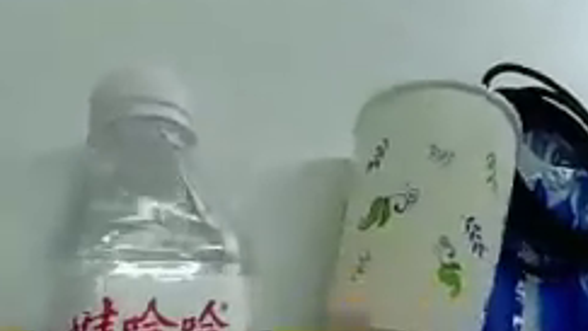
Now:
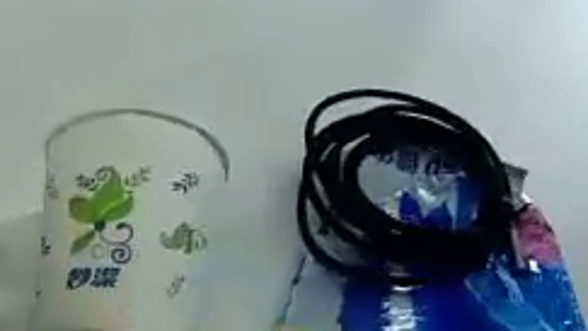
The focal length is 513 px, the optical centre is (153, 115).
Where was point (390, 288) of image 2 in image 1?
[523, 275]
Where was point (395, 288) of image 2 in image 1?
[527, 276]
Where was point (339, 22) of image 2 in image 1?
out of view
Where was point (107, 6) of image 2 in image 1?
out of view
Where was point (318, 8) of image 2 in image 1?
out of view
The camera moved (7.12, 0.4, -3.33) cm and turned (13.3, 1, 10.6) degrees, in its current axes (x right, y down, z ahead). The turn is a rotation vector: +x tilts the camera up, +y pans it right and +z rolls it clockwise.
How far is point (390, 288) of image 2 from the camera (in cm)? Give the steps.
Same point in image 1: (523, 275)
Lens distortion: too large to triangulate
Depth ≈ 18.9 cm
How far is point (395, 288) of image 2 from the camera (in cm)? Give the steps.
Same point in image 1: (527, 276)
Lens distortion: too large to triangulate
Depth ≈ 18.9 cm
